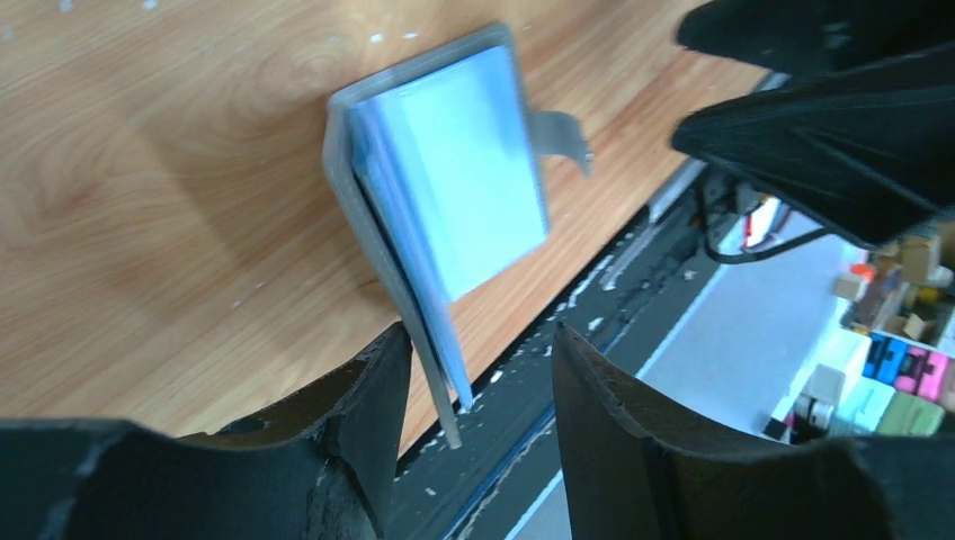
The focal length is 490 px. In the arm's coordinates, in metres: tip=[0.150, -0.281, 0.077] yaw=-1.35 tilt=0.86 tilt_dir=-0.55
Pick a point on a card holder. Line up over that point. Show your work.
Card holder: at (555, 135)
Spot straight below the gripper: (374, 274)
Gap right in the image ≈ 0.090 m
Gap up in the image ≈ 0.056 m
Image right, in the arm's axes = (cos(yaw), sin(yaw)) = (cos(-1.35), sin(-1.35)) = (0.219, -0.976)
Image up, in the arm's axes = (-sin(yaw), cos(yaw)) = (0.976, 0.219)
Move = gap right × image right + gap up × image up = 0.090 × (0.219, -0.976) + 0.056 × (0.976, 0.219) = (0.074, -0.076) m
Target = tip + move = (0.150, -0.281) + (0.074, -0.076) = (0.224, -0.357) m
Length of the move = √(0.074² + (-0.076)²) = 0.106 m
Already lined up (within 0.02 m)? 0.106 ≥ 0.02, so no
